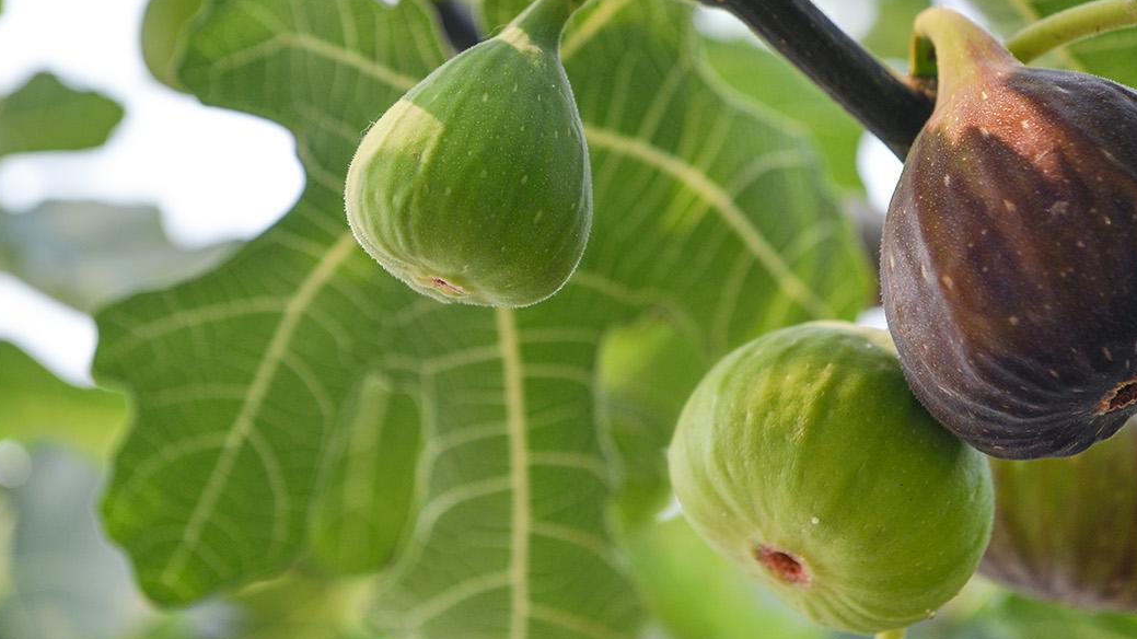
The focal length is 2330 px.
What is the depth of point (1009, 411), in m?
0.275
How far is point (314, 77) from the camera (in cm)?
39.3
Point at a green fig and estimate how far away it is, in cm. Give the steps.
Pixel: (833, 477)
Opposite edges: (708, 372), (958, 589)
Span in the image = √((958 − 708)² + (589 − 372)²) = 331 px
Physical span ≈ 4.3 cm
Distance from the camera = focal length × physical span ÷ span in the image = 2330 × 4.3 ÷ 331 = 30.3 cm
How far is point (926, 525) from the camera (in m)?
0.297
